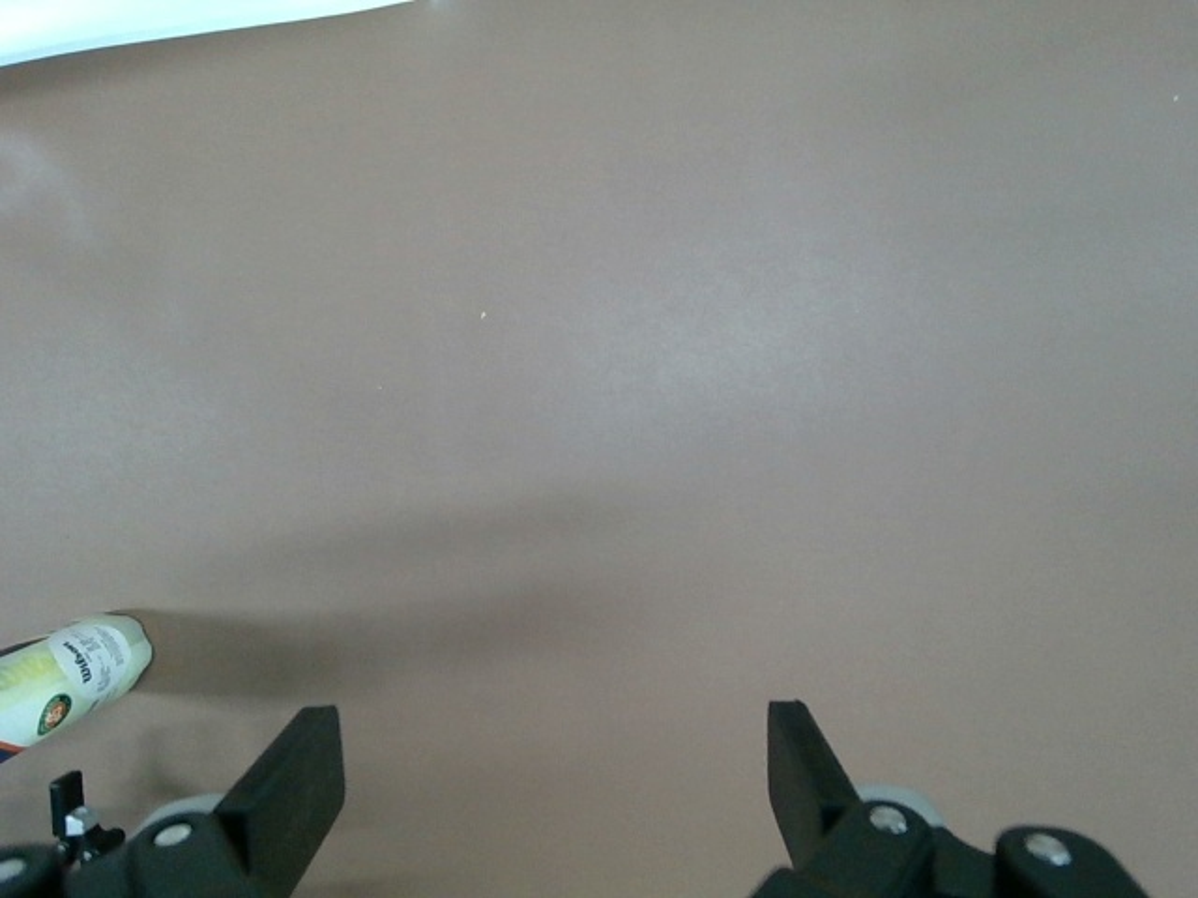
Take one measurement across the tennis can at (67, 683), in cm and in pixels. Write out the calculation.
Actual size ≈ 6.5 cm
Endpoints: (44, 638), (83, 715)
Apparent size = sqrt((83 - 44)^2 + (715 - 638)^2) = 86 px
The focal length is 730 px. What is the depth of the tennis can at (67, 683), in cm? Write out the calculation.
Depth = focal length * actual size / apparent size = 730 * 6.5 / 86 = 55.2 cm
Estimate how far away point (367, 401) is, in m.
0.614
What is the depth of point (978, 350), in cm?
60.4
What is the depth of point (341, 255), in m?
0.607
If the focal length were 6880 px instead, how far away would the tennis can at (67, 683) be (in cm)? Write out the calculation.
Depth = focal length * actual size / apparent size = 6880 * 6.5 / 86 = 520.0 cm
